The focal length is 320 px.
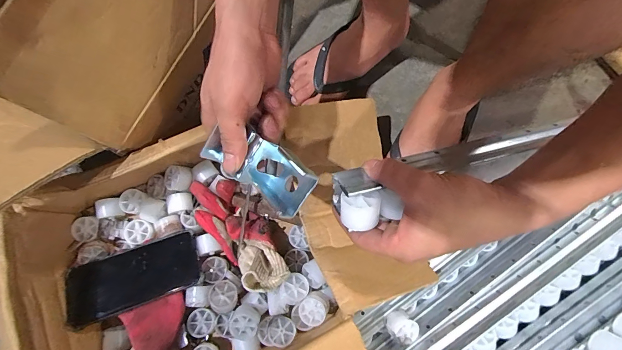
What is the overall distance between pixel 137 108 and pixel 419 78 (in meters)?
0.42

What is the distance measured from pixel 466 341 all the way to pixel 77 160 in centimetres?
48.7

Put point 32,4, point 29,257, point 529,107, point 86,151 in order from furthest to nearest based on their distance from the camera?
point 529,107, point 29,257, point 86,151, point 32,4

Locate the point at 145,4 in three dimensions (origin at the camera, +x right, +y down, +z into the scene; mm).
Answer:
(-172, -178, 329)

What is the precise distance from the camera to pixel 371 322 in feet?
1.33

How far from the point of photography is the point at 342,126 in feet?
1.35

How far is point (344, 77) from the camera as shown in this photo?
1.532 ft

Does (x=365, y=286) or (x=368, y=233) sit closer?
(x=368, y=233)

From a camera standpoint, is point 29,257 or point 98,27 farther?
point 29,257

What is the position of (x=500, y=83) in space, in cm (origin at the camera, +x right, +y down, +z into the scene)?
(17.6, -8.4, 29.3)

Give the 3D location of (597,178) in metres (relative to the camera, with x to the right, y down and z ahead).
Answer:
(0.201, 0.002, 0.221)

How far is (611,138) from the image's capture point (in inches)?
8.99

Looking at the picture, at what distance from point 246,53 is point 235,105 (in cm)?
4.2

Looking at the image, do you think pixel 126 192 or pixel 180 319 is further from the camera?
pixel 126 192

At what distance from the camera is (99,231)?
445 mm

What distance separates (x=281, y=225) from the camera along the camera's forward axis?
0.47m

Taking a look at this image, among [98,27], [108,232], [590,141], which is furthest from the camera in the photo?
[108,232]

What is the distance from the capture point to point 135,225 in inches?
17.78

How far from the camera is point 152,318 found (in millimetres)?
400

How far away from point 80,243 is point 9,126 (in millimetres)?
183

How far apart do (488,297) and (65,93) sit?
53.1cm

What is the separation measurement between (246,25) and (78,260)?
397 millimetres

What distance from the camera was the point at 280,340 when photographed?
15.46 inches
